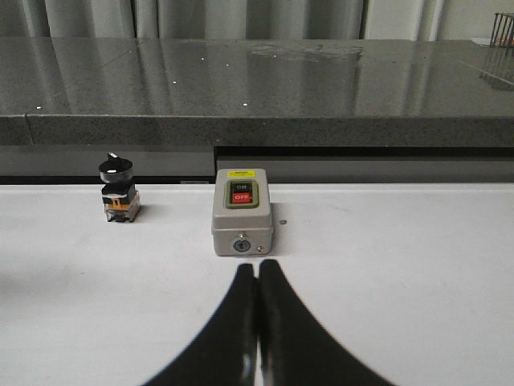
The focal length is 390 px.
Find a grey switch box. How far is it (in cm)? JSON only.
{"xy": [242, 228], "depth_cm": 37.9}
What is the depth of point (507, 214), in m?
0.472
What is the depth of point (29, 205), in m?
0.482
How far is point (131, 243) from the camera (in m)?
0.416
